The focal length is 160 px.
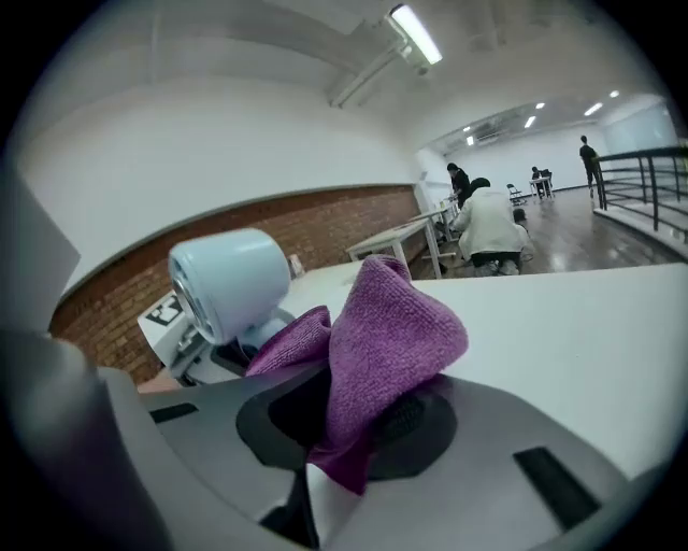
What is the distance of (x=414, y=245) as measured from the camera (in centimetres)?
274.8

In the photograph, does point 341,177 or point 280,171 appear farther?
point 341,177

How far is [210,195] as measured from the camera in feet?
2.720

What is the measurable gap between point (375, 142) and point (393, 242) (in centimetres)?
199.9

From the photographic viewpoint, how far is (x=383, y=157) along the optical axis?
212.0 cm

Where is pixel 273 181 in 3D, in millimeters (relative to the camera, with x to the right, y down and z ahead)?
(-595, -785, 1121)

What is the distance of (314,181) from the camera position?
4.487 ft

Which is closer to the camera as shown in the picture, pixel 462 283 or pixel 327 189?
pixel 462 283

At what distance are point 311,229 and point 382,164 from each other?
1621 mm

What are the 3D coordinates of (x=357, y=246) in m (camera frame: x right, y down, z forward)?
(0.086, -0.306, 1.508)

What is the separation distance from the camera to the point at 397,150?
8.020ft

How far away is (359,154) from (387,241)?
4.690 feet

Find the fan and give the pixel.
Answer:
(228, 283)

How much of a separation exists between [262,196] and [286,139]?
2.216 feet

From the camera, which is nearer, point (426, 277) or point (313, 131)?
point (313, 131)

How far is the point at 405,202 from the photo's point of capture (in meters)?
2.682

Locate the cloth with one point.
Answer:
(382,345)

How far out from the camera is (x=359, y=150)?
179.4cm

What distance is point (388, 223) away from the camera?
7.465 feet
